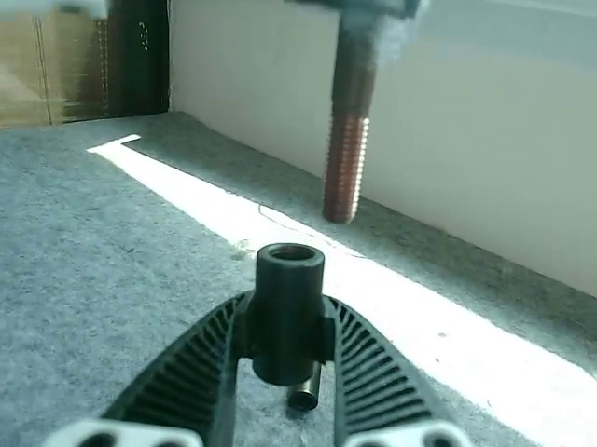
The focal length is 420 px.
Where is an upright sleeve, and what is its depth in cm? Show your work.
Position in the image: (290, 298)
Edges: (285, 243), (285, 385)
Span in the image = 385 - 243 = 142 px
Real span ≈ 3.7 cm
Depth = focal length * real span / span in the image = 420 * 3.7 / 142 = 10.9 cm
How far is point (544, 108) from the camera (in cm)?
40.6
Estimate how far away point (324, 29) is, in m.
0.528
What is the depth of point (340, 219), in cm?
10.2
